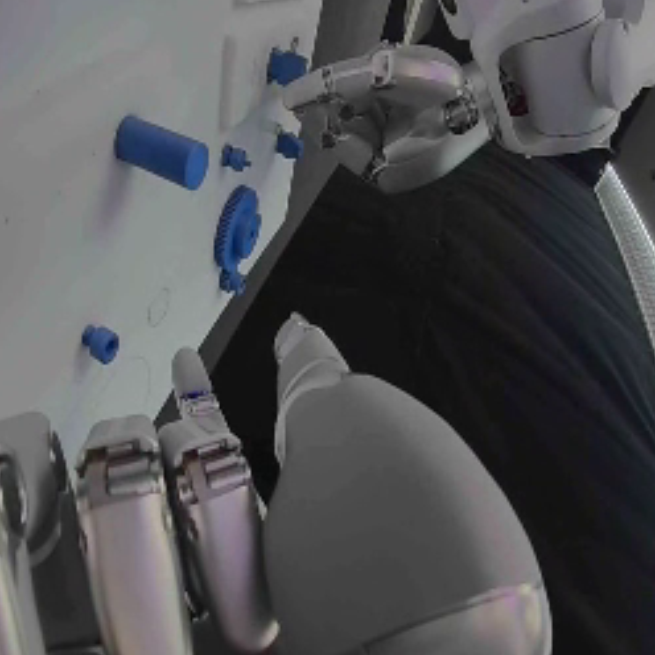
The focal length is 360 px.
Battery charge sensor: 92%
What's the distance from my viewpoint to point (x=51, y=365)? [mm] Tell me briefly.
127 millimetres or so.
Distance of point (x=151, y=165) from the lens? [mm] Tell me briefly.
The camera is 129 millimetres from point (x=151, y=165).
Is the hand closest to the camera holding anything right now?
No, the nearest hand doesn't appear to be holding anything.
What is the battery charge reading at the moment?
92%
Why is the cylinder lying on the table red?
The cylinder on the table is actually blue, not red.
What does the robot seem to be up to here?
It seems to be handling or sorting blue parts, such as gears, laid out on a white table.
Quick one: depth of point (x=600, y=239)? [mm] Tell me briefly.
Approximately 1322 millimetres.
